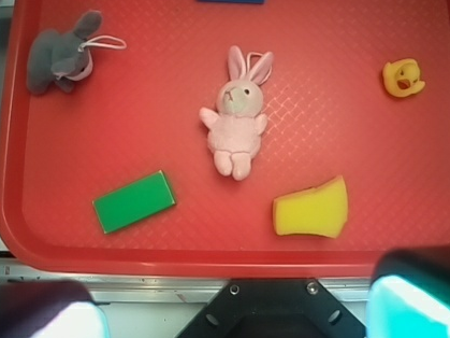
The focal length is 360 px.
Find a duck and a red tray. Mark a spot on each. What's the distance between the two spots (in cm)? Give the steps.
Duck: pixel (404, 76), depth ~ 28.1 cm
Red tray: pixel (238, 256), depth ~ 27.2 cm
Offset across the image ~ 19.4 cm
Depth offset = 28.1 - 27.2 = 0.9 cm
Straight-line distance = sqrt(offset across the image**2 + depth offset**2) = sqrt(19.4**2 + 0.9**2) = 19.4 cm
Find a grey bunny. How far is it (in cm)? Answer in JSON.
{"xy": [61, 54], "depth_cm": 26.7}
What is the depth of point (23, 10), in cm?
28.5
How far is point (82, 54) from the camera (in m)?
0.269
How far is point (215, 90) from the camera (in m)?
0.295
